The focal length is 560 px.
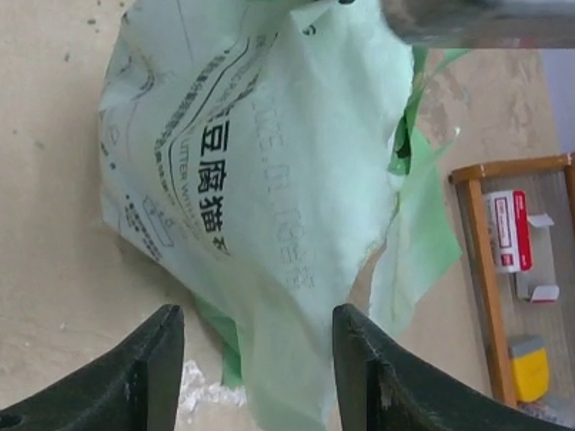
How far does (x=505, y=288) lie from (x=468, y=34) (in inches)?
18.91

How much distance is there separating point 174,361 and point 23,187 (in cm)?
21.4

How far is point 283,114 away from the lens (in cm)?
18.3

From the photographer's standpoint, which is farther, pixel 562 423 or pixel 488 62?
pixel 488 62

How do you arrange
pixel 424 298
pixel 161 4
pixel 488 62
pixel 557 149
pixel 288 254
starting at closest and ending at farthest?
pixel 288 254, pixel 161 4, pixel 424 298, pixel 488 62, pixel 557 149

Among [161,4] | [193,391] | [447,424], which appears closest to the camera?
[447,424]

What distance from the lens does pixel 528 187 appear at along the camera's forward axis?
0.552m

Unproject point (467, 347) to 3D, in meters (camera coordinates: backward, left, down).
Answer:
(-0.477, -0.153, 0.113)

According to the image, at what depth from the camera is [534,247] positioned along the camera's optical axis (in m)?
0.527

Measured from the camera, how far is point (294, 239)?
176 millimetres

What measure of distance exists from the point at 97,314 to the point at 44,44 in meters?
0.158

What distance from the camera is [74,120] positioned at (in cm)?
32.3

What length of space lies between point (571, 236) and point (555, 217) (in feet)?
0.097

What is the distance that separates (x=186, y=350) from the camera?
0.336 metres

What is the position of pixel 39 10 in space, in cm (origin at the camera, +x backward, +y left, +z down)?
(-32.3, 14.3, -11.8)

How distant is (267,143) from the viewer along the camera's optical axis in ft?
0.591

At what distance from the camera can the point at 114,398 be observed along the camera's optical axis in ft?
0.273

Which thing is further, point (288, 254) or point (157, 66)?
point (157, 66)

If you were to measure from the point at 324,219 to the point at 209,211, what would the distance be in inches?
1.61

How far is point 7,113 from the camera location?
0.303m

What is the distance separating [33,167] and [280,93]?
18.3cm

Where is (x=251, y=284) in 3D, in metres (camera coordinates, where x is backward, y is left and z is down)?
(-0.189, 0.012, 0.024)

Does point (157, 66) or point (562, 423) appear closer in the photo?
point (157, 66)
